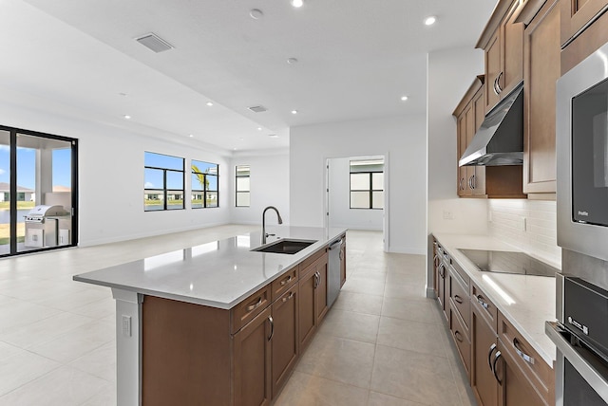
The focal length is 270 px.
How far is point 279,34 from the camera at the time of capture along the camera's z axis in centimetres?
316

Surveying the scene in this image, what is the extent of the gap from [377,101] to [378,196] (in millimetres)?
4960

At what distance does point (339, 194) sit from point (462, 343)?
27.9 feet

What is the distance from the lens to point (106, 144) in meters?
7.04

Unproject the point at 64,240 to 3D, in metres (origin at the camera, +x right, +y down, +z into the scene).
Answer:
(-5.63, 0.88, 6.34)

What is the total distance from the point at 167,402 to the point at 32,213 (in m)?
6.80

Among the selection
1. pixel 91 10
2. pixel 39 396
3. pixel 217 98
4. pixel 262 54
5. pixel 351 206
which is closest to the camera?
pixel 39 396

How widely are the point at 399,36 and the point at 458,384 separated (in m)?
3.50

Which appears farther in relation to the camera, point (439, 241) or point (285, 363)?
point (439, 241)

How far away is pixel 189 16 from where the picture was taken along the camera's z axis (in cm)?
281

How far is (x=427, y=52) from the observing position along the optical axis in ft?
11.6

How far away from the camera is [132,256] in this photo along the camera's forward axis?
5633 millimetres

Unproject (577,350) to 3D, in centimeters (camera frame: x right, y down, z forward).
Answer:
(61, 33, 60)

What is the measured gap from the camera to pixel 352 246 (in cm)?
698

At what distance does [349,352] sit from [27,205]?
722cm

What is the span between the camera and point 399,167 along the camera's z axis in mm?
6273

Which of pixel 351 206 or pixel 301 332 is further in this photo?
pixel 351 206

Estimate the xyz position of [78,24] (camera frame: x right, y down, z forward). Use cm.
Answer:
(-241, -191, 289)

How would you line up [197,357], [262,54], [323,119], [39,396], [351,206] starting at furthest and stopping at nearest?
[351,206], [323,119], [262,54], [39,396], [197,357]

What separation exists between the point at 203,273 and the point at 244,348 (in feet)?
1.66

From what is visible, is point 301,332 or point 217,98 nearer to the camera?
point 301,332

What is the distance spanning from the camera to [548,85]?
1226mm

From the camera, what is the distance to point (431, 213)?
11.2 feet
